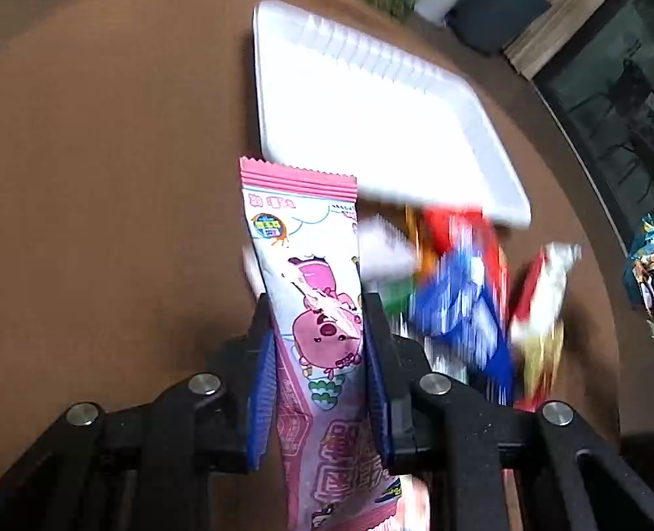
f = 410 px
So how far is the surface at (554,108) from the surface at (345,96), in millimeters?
~2606 mm
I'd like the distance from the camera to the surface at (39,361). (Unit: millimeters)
~175 mm
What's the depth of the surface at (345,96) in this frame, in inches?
~15.0 in
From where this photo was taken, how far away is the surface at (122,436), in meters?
~0.067 m
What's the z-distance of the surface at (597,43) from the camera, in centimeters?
~201.3 cm
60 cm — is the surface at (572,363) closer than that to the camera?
yes
